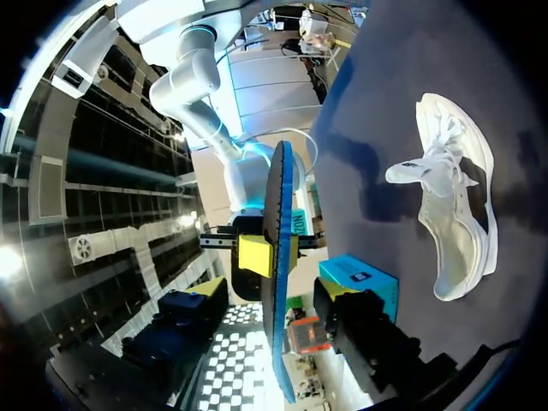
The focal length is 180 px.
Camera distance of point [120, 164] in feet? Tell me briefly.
Roughly 11.3 ft.
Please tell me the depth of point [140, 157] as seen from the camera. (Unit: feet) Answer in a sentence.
That's 14.6 ft.
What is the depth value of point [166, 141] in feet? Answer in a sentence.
It's roughly 18.3 ft from the lens.
